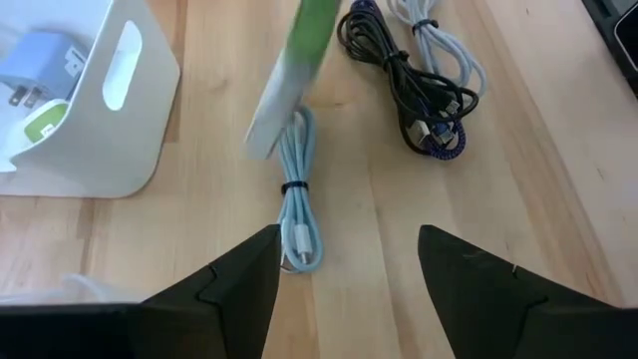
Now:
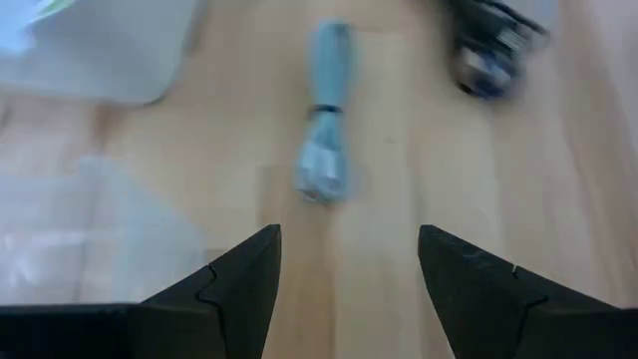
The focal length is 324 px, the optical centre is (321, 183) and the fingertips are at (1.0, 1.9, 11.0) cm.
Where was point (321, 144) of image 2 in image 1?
[292, 219]
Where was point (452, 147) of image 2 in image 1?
[413, 205]
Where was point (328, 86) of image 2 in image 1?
[293, 164]
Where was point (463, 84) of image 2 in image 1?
[416, 147]
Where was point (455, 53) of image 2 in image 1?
[403, 122]
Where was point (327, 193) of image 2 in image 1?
[302, 266]
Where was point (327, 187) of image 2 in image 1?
[302, 261]
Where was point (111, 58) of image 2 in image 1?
[93, 163]
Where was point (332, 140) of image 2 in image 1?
[300, 214]
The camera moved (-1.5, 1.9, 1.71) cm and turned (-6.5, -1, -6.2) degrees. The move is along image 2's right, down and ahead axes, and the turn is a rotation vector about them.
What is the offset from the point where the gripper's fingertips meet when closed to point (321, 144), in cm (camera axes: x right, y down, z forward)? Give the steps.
Match in image 1: (292, 219)
Lens distortion: small
With the camera's turn undone = (292, 219) rotated by (6.5, 1, 6.2) degrees = (296, 179)
Disparity in y = 179 − 144 = 35 px
Pixels from centre = 179 − 183 = -4 px
Depth = (focal length × move down − pixels from centre × move ahead) / disparity = (324 × 1.9 − (-4) × 1.71) / 35 = (615.6 − (-6.84)) / 35 = 622.44 / 35 = 17.8 cm
Right of the camera = (x − centre x) × depth / focal length = (321 − 321) × 17.8 / 324 = 0.0 cm
Down from the camera = (y − centre y) × depth / focal length = (144 − 183) × 17.8 / 324 = -2.1 cm
From the fingertips = (right, down, depth) − fingertips = (0.0, -2.1, 17.8) − (1.0, 1.9, 11.0) = (-1.0, -4.0, 6.8) cm
Between the fingers? no
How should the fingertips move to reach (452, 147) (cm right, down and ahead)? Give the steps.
Match in image 1: (413, 205)
Lens distortion: small
With the camera's turn undone = (413, 205) rotated by (6.5, 1, 6.2) degrees = (418, 178)
Disparity in x = 418 − 452 = -34 px
Pixels from centre = 418 − 321 = 97 px
Depth = (focal length × move right − pixels from centre × move ahead) / disparity = (324 × (-1.5) − 97 × 1.71) / (-34) = (-486 − 165.87) / (-34) = -651.87 / (-34) = 19.2 cm
Right of the camera = (x − centre x) × depth / focal length = (452 − 321) × 19.2 / 324 = 7.8 cm
Down from the camera = (y − centre y) × depth / focal length = (147 − 183) × 19.2 / 324 = -2.1 cm
From the fingertips = (right, down, depth) − fingertips = (7.8, -2.1, 19.2) − (1.0, 1.9, 11.0) = (6.8, -4.0, 8.2) cm
Between the fingers? no
